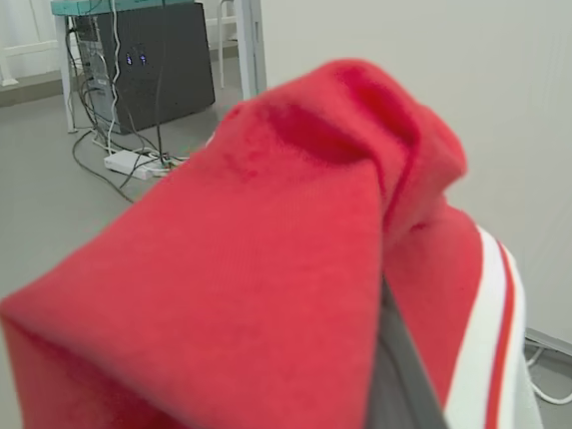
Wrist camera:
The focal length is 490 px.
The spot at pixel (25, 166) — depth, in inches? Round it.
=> 69 inches
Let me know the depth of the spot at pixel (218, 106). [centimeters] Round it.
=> 230 centimeters
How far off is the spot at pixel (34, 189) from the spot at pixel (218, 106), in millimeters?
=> 959 millimeters
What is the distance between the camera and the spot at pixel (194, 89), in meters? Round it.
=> 2.21 meters
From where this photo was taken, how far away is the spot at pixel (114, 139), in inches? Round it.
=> 76 inches
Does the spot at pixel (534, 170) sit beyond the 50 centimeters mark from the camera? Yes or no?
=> yes
